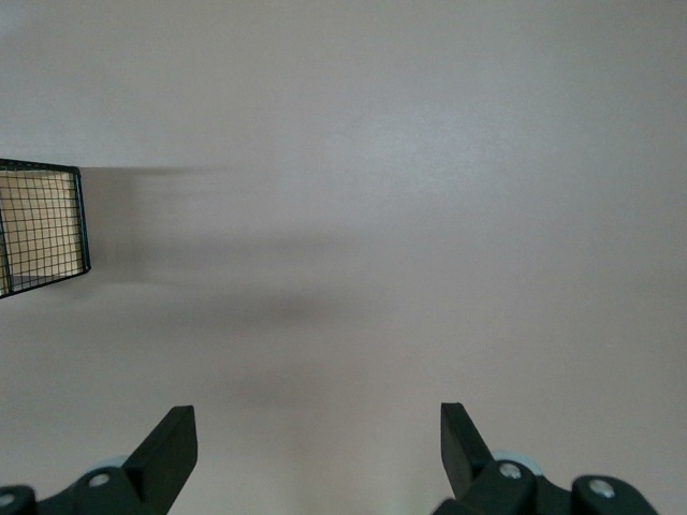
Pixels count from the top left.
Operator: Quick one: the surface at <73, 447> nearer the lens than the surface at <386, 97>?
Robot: No
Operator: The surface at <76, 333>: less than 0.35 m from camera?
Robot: No
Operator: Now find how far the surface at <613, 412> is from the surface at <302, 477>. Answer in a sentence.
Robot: From the surface at <302, 477> to the surface at <613, 412> it is 0.503 m.
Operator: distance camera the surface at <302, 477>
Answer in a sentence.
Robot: Relative to the camera, the surface at <302, 477> sits at a depth of 0.676 m.
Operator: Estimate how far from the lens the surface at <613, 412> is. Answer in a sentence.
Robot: The distance between the lens and the surface at <613, 412> is 0.639 m.
